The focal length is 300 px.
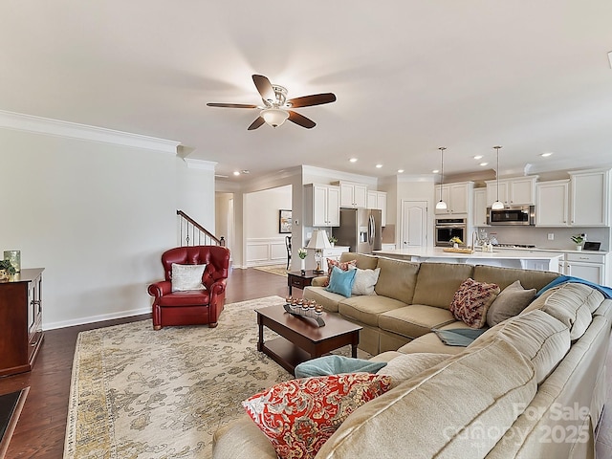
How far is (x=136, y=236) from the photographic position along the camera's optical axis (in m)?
4.43

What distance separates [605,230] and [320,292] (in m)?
5.85

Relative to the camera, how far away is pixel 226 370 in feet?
8.85

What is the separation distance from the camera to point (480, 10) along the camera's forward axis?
6.00 feet

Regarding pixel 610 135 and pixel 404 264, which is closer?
pixel 404 264

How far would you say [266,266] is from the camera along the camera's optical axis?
9406 mm

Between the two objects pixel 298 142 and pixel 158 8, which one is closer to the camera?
pixel 158 8

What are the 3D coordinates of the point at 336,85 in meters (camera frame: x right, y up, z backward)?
(0.29, 1.37, -2.81)

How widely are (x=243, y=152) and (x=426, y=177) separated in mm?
4768

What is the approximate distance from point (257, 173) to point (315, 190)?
180 centimetres

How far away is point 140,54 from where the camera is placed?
7.57 feet

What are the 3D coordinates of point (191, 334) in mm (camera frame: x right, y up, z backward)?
(-1393, -1277, -3600)

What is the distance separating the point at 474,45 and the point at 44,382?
4.43 m

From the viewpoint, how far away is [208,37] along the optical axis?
210 cm

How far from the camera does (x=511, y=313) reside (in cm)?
228

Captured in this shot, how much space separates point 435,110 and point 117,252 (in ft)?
15.2

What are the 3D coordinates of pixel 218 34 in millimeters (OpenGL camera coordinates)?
(-614, 1366, -2072)

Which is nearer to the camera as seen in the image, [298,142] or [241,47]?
[241,47]

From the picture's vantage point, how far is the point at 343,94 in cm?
299

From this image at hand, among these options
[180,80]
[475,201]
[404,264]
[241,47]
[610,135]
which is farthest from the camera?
[475,201]

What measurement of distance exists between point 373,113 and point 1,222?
4.66 metres

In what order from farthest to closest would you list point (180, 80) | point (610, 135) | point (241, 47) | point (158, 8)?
point (610, 135) > point (180, 80) > point (241, 47) > point (158, 8)

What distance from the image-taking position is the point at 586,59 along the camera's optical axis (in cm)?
235
